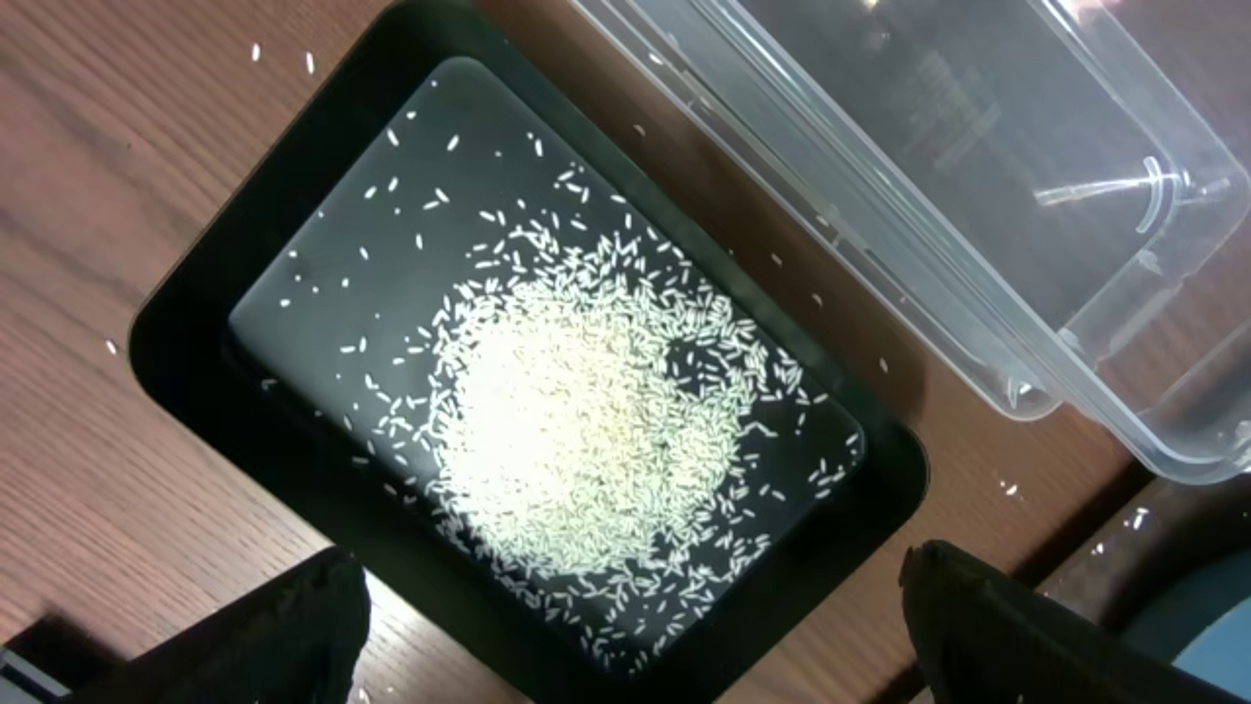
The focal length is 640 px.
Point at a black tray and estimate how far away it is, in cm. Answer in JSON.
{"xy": [198, 370], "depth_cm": 26.1}
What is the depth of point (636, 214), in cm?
26.5
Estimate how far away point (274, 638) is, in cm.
7.2
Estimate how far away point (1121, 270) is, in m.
0.272
